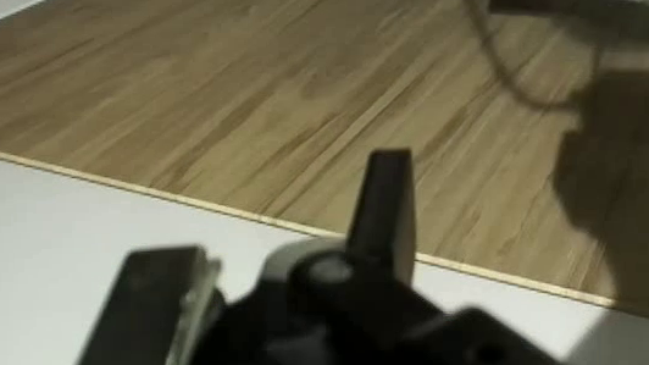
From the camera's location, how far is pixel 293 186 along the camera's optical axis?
29.21 inches

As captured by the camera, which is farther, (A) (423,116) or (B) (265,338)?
(A) (423,116)

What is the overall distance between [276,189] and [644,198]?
297 mm

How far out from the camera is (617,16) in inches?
40.47

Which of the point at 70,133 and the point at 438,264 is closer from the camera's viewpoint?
the point at 438,264

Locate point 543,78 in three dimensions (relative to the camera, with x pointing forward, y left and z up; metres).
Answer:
(0.892, -0.222, 0.105)

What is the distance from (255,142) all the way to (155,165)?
8.4 centimetres

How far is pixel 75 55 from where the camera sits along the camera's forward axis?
984mm

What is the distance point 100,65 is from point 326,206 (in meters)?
0.358

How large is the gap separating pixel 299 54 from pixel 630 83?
0.349 meters

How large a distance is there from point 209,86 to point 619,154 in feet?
1.322

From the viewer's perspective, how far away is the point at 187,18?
3.483 ft

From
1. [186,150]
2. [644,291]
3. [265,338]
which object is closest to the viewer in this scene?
[265,338]

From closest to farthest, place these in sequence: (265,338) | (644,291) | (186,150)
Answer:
(265,338) < (644,291) < (186,150)

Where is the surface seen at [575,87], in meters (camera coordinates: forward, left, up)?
(0.867, -0.249, 0.094)

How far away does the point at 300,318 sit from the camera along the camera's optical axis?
0.372 ft

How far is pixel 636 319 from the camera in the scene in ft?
1.908

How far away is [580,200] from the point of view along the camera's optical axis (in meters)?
0.699

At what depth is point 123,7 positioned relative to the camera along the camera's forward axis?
3.604 ft

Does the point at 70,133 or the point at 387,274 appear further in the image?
the point at 70,133

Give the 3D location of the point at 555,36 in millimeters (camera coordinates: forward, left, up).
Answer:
(984, -260, 165)

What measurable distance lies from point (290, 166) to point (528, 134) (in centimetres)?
21.2

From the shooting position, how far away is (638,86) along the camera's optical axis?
2.843 ft
